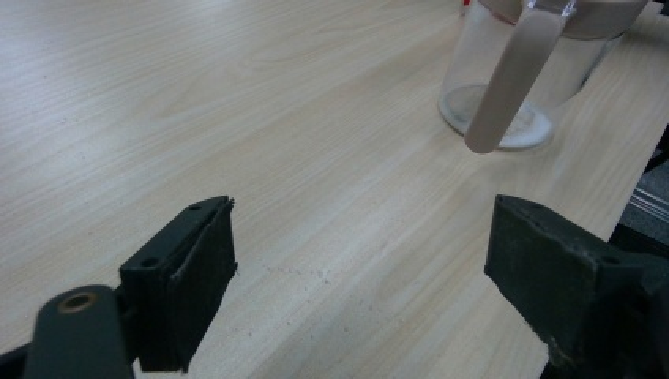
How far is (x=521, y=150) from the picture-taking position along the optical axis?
0.223 meters

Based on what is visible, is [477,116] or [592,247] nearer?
[592,247]

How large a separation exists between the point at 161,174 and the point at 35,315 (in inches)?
3.26

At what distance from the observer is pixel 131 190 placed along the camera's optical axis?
18.2 centimetres

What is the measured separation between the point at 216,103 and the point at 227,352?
162 mm

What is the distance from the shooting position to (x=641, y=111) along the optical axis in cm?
26.0

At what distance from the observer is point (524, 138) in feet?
0.702

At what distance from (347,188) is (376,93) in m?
0.094

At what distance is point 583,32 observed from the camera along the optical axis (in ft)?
0.519

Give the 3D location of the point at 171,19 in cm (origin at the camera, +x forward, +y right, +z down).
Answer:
(30.2, -14.5, -15.1)

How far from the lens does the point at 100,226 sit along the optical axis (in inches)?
6.58

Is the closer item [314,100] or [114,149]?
[114,149]

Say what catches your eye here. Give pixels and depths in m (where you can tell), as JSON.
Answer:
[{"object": "jar", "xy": [482, 87]}, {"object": "pale strap", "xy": [512, 78], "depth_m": 0.155}]

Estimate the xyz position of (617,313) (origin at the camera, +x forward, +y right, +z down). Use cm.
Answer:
(6.2, 5.1, 2.2)

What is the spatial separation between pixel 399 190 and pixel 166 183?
0.424 feet

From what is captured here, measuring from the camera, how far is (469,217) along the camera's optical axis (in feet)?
0.611

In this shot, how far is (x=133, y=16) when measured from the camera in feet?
0.987

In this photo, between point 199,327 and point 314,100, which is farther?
point 314,100
